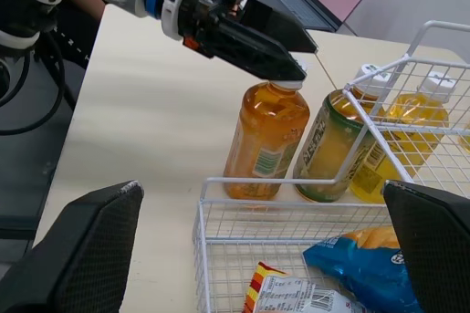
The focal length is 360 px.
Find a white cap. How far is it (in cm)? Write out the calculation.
Location: (438, 86)
Endpoints: (424, 79), (451, 92)
Size in the image = sqrt((451 - 424)**2 + (92 - 79)**2) = 30 px
Physical size ~ 2.6 cm
Depth = focal length * physical size / size in the image = 360 * 2.6 / 30 = 31.2 cm
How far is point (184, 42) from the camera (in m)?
0.29
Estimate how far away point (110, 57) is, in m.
0.51
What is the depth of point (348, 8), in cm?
108.4
